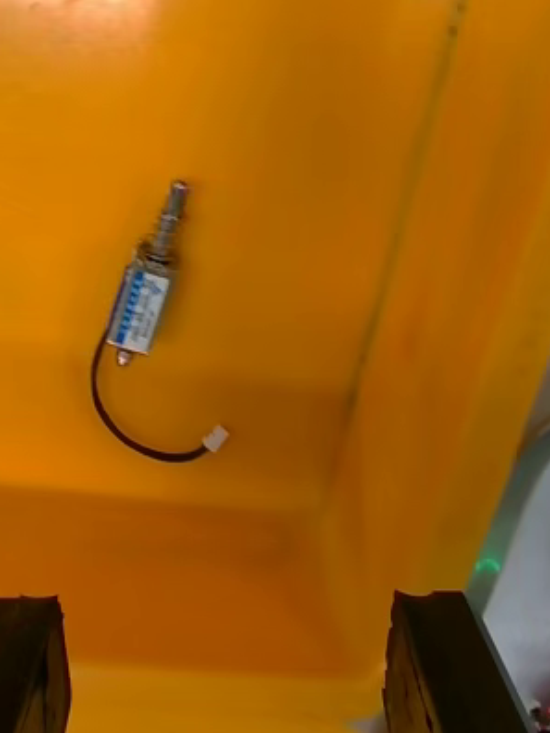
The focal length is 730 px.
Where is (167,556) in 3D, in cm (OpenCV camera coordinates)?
(-3.6, 6.2, 24.9)

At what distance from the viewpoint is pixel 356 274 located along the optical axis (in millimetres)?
231

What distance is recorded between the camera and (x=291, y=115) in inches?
8.05

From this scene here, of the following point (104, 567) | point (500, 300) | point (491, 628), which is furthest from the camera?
point (491, 628)

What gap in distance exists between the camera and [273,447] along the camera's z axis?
0.259 metres

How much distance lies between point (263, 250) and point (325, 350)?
0.041 m

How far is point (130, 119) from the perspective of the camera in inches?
7.85

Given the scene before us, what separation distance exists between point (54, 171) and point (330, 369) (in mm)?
109

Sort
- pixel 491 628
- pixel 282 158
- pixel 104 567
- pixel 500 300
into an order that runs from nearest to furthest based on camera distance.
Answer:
1. pixel 500 300
2. pixel 282 158
3. pixel 104 567
4. pixel 491 628

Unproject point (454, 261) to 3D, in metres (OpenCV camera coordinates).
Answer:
(0.047, -0.028, 0.194)

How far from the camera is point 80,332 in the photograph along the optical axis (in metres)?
0.230

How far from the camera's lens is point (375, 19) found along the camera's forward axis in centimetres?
19.5

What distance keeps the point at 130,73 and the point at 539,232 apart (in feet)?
0.381

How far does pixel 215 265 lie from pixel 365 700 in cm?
13.5

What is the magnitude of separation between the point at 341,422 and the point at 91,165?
0.121 meters

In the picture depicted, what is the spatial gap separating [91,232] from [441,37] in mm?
117

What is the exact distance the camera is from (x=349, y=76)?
201 millimetres

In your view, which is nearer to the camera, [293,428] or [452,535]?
[452,535]

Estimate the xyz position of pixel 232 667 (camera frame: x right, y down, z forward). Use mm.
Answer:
(-12, 85, 218)

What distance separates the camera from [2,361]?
0.758ft

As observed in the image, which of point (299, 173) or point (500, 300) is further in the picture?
point (299, 173)

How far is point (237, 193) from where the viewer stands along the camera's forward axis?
21.4 cm

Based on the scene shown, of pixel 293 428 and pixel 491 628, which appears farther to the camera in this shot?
pixel 491 628
